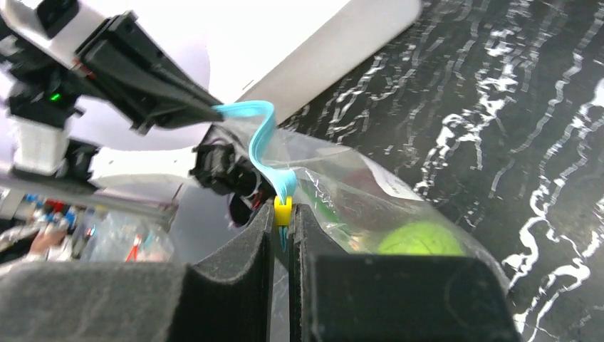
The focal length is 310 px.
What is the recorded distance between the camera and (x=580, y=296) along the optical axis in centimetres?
29.1

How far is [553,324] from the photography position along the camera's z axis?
0.296 meters

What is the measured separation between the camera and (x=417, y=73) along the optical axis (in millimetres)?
486

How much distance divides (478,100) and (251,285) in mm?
444

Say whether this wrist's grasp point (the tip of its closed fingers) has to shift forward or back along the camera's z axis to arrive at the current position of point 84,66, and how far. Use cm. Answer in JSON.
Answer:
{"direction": "forward", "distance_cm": 11.4}

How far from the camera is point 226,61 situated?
686 mm

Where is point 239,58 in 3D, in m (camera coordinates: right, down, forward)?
(-0.145, -0.268, 0.710)

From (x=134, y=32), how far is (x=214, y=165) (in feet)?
0.985

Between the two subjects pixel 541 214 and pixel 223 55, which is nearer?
pixel 541 214

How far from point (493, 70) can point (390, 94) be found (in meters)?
0.149

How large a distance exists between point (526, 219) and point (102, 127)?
0.823 meters

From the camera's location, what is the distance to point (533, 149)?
0.352m

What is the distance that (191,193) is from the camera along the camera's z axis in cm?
85.0

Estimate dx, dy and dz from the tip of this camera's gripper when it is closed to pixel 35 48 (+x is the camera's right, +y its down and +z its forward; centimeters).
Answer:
(-23.9, -13.3, 13.4)

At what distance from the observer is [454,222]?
38.4cm

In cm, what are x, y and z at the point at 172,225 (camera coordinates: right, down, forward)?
(-36.7, 14.5, 86.8)

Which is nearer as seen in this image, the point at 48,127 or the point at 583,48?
the point at 583,48

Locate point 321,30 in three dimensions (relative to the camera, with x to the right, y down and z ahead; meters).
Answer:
(0.029, -0.217, 0.467)

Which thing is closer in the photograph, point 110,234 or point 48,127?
point 48,127

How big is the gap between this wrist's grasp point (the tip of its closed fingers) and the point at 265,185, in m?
0.485

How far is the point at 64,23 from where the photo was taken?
252 mm

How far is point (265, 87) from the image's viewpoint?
0.543m

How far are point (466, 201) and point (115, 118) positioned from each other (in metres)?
0.749

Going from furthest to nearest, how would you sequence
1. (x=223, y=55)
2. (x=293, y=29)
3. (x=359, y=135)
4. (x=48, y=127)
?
(x=293, y=29) → (x=223, y=55) → (x=359, y=135) → (x=48, y=127)

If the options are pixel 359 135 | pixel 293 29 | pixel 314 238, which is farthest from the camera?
pixel 293 29

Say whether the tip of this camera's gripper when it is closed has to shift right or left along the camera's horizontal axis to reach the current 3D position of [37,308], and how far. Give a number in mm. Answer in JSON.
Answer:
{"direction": "left", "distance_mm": 18}

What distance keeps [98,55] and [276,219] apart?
0.235m
